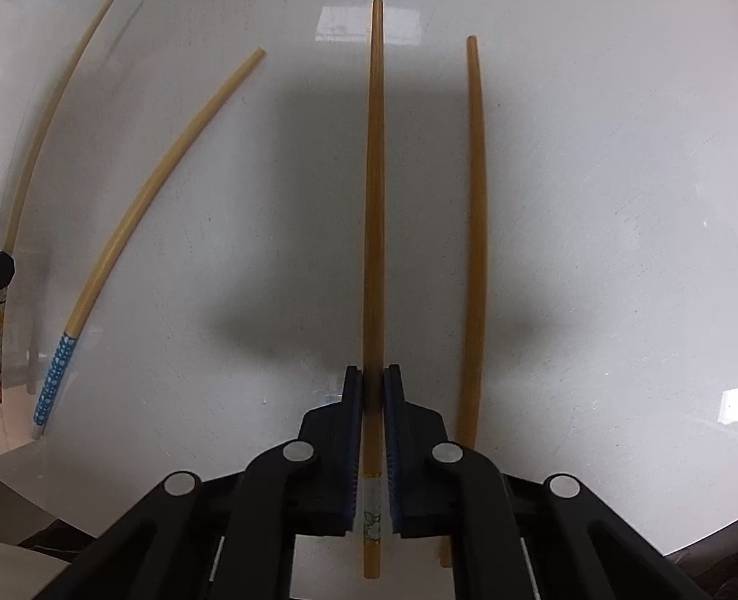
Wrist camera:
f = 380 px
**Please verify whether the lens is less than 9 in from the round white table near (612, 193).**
Yes.

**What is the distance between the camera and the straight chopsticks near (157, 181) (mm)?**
142 mm.

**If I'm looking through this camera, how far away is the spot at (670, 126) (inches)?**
5.6 in.

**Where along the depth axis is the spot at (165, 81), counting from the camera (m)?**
0.141 m.

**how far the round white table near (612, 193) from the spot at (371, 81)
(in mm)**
119 mm.

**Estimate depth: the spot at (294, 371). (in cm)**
14.2 cm.

